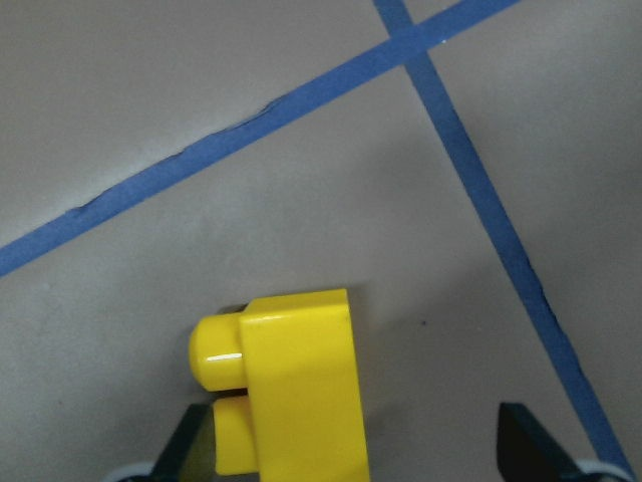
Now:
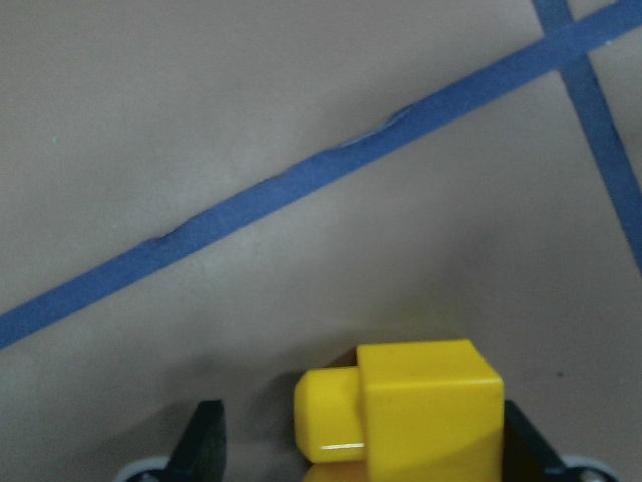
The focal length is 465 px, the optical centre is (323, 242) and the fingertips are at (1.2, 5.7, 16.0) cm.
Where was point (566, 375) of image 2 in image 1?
[428, 323]
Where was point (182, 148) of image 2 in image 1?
[97, 134]
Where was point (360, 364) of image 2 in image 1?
[246, 308]
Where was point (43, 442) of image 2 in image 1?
out of view
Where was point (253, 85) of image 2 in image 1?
[154, 82]
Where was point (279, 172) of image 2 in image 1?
[177, 152]
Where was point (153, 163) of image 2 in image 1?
[74, 147]
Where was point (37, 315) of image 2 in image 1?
out of view
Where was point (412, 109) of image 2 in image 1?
[284, 99]
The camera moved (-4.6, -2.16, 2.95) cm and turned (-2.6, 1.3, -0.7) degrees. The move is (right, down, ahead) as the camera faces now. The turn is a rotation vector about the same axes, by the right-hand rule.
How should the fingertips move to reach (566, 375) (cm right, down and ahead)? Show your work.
Match in image 1: (428, 323)
Lens distortion: small
Without the rotation = (428, 323) rotated by (2.6, -1.3, 0.7) degrees = (415, 302)
Disparity in x = 415 − 566 = -151 px
Pixels from centre = 415 − 323 = 92 px
Depth = (focal length × move right − pixels from centre × move ahead) ÷ disparity = (465 × (-4.6) − 92 × 2.95) ÷ (-151) = (-2139 − 271.4) ÷ (-151) = -2410.4 ÷ (-151) = 16.0 cm
Right of the camera = (x − centre x) × depth ÷ focal length = (566 − 323) × 16.0 ÷ 465 = 8.4 cm
Down from the camera = (y − centre y) × depth ÷ focal length = (375 − 242) × 16.0 ÷ 465 = 4.6 cm
From the fingertips = (right, down, depth) − fingertips = (8.4, 4.6, 16.0) − (1.2, 5.7, 16.0) = (7.2, -1.1, 0.0) cm
Would the fingertips close on that exact spot? no
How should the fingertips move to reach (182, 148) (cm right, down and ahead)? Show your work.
Match in image 1: (97, 134)
Lens distortion: small
Without the rotation = (97, 134) rotated by (2.6, -1.3, 0.7) degrees = (83, 107)
Disparity in x = 83 − 182 = -99 px
Pixels from centre = 83 − 323 = -240 px
Depth = (focal length × move right − pixels from centre × move ahead) ÷ disparity = (465 × (-4.6) − (-240) × 2.95) ÷ (-99) = (-2139 − (-708)) ÷ (-99) = -1431 ÷ (-99) = 14.5 cm
Right of the camera = (x − centre x) × depth ÷ focal length = (182 − 323) × 14.5 ÷ 465 = -4.4 cm
Down from the camera = (y − centre y) × depth ÷ focal length = (148 − 242) × 14.5 ÷ 465 = -2.9 cm
From the fingertips = (right, down, depth) − fingertips = (-4.4, -2.9, 14.5) − (1.2, 5.7, 16.0) = (-5.6, -8.6, -1.5) cm
Would the fingertips close on that exact spot? no
